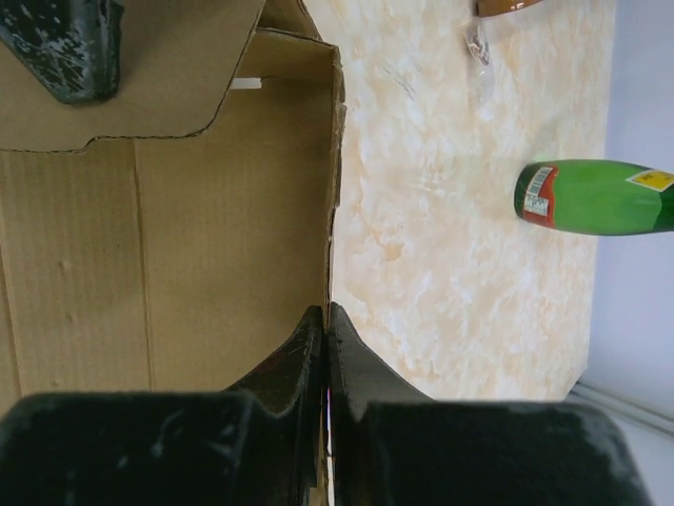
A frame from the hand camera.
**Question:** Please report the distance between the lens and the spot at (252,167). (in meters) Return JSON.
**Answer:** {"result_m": 0.176}

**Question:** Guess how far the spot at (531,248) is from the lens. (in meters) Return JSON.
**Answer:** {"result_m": 0.459}

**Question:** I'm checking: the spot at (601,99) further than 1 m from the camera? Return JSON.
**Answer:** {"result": false}

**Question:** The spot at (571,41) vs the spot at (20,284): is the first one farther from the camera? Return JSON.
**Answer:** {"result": true}

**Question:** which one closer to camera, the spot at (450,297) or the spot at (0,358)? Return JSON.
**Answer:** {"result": "spot at (0,358)"}

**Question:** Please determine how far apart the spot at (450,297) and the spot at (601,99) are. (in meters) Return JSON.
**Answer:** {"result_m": 0.352}

